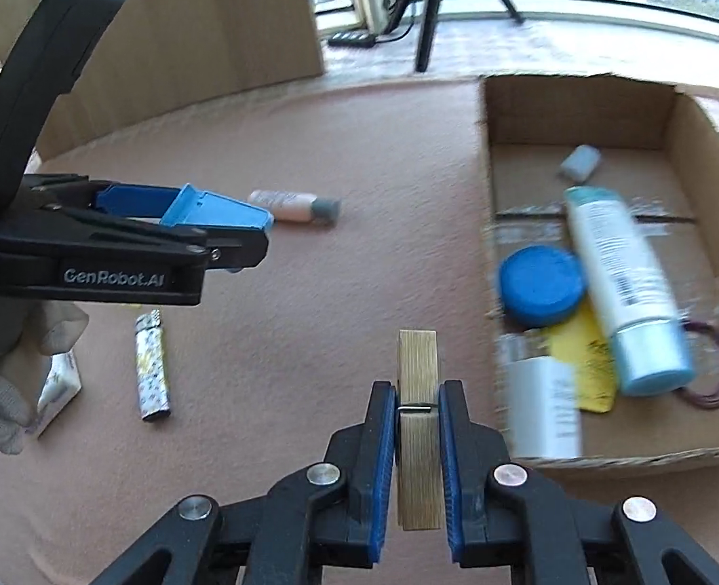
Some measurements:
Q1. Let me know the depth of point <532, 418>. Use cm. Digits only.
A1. 15.5

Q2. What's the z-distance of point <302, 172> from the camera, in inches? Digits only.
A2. 13.4

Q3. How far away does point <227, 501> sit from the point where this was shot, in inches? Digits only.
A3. 8.1

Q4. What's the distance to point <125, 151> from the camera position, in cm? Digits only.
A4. 46.4

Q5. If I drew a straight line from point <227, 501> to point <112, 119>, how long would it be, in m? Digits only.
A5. 0.552

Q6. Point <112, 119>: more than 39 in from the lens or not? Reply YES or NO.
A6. NO.

